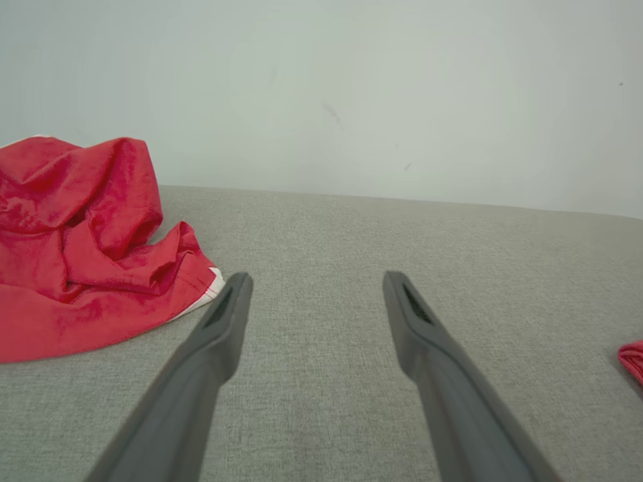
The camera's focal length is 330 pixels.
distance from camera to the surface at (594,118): 65.7 cm
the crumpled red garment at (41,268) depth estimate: 22.2 cm
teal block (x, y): No teal block in view
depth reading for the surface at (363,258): 31.0 cm
